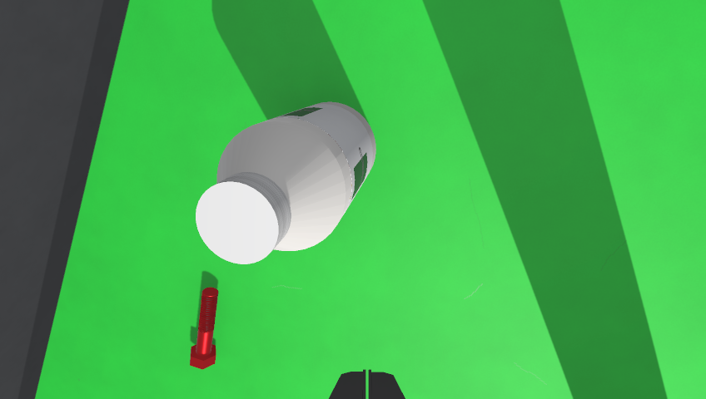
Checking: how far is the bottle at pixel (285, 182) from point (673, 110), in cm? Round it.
I'd say 22 cm.
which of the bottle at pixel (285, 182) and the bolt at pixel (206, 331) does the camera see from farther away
The bolt sits farther back.
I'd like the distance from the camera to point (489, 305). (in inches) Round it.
The depth is 11 in.
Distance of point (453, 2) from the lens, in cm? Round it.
The camera is 23 cm from point (453, 2).
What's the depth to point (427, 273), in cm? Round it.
Around 28 cm.
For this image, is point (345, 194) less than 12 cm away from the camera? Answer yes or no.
No.
